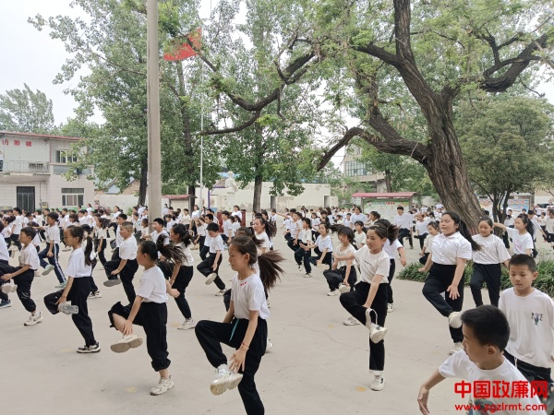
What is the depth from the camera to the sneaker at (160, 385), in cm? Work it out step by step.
Opposite edges: (150, 393), (172, 379)
Physical size across the line of sight: about 20.8 cm
Size in pixels = sqrt((172 - 150)^2 + (393 - 379)^2) = 26 px
Focal length: about 420 px
Depth = focal length * physical size / size in pixels = 420 * 20.8 / 26 = 336.0 cm
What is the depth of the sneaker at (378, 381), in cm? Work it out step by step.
Opposite edges: (377, 374), (377, 391)
Physical size across the line of sight: about 14.2 cm
Size in pixels = 391 - 374 = 17 px
Depth = focal length * physical size / size in pixels = 420 * 14.2 / 17 = 350.8 cm
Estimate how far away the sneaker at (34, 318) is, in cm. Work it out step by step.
Opposite edges: (23, 324), (42, 317)
Physical size across the line of sight: about 25.8 cm
Size in pixels = sqrt((42 - 23)^2 + (324 - 317)^2) = 20 px
Depth = focal length * physical size / size in pixels = 420 * 25.8 / 20 = 541.8 cm
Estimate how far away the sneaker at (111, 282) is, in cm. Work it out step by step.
Opposite edges: (103, 284), (120, 280)
Physical size across the line of sight: about 22.3 cm
Size in pixels = sqrt((120 - 103)^2 + (284 - 280)^2) = 17 px
Depth = focal length * physical size / size in pixels = 420 * 22.3 / 17 = 550.9 cm
